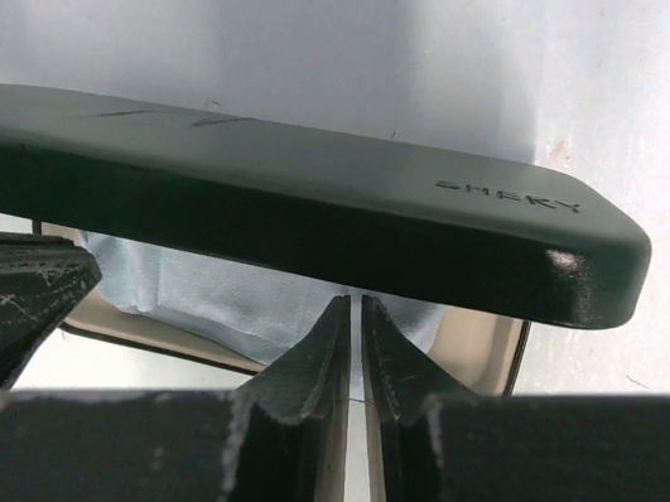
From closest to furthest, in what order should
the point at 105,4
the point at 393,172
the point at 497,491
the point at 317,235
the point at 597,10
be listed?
the point at 497,491 → the point at 317,235 → the point at 393,172 → the point at 597,10 → the point at 105,4

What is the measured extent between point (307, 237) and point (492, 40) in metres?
0.096

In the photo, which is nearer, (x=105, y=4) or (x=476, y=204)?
(x=476, y=204)

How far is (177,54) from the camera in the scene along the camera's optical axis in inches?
6.26

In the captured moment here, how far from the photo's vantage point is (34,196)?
87 mm

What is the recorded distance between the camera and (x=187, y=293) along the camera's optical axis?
0.580ft

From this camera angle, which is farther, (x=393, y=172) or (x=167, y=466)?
(x=393, y=172)

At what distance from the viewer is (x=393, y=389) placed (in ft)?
0.263

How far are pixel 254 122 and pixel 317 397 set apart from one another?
0.096 meters

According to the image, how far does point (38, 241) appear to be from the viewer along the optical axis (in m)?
0.144

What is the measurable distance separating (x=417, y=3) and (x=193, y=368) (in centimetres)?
14.6

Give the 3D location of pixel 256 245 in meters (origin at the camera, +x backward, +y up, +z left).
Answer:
(-0.080, 0.001, 0.013)

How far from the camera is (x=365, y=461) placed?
0.593ft

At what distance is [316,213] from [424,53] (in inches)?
3.51

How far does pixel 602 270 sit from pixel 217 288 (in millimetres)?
131

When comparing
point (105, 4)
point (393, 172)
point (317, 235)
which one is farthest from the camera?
point (105, 4)

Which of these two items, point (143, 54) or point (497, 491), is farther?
point (143, 54)

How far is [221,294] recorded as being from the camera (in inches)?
6.86

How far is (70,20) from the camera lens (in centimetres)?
16.4

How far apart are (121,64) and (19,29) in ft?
0.126

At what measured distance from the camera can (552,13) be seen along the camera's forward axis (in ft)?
0.434

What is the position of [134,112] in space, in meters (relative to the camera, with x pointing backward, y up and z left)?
(-0.132, 0.036, 0.053)

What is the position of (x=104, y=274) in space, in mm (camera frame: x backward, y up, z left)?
(-174, -8, 80)
